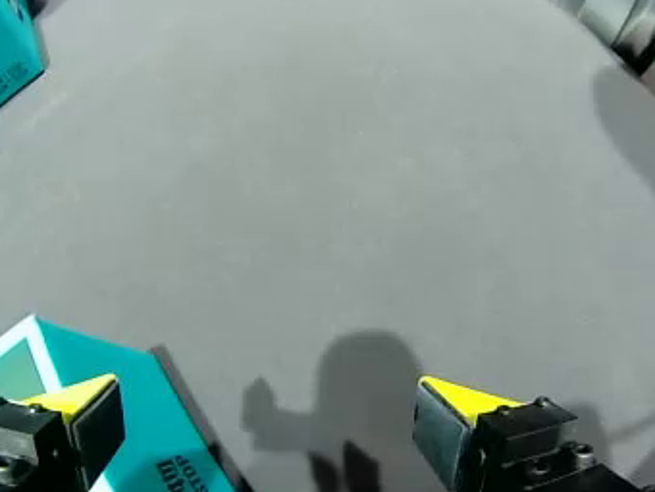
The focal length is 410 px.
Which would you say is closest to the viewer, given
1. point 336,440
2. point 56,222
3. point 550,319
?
point 336,440

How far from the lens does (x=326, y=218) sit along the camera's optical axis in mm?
315

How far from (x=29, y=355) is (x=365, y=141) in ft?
0.959

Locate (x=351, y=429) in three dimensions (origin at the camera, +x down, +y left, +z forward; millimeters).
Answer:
(125, -18, 260)

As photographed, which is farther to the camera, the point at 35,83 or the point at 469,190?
the point at 35,83

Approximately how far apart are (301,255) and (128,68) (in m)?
0.296

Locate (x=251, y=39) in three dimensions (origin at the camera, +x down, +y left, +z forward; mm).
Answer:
(-219, 77, 389)

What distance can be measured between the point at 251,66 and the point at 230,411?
0.315 meters

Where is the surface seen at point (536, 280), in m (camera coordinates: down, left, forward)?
(0.028, -0.167, 0.294)

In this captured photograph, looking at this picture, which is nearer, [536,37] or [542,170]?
[542,170]

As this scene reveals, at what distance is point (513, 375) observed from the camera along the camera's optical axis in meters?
0.270

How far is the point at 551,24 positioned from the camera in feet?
1.316

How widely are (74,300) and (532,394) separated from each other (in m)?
0.373

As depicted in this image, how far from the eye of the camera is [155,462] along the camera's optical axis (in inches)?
6.77

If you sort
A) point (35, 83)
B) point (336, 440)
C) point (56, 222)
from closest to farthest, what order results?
point (336, 440), point (56, 222), point (35, 83)

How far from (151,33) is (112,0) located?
13.6cm

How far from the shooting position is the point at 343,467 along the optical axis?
0.822 ft

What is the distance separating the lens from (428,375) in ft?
0.893

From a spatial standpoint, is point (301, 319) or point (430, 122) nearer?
point (301, 319)

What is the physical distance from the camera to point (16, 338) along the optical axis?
0.143m

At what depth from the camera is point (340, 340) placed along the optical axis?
0.926 feet

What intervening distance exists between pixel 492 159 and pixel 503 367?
0.175m

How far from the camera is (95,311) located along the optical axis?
289mm
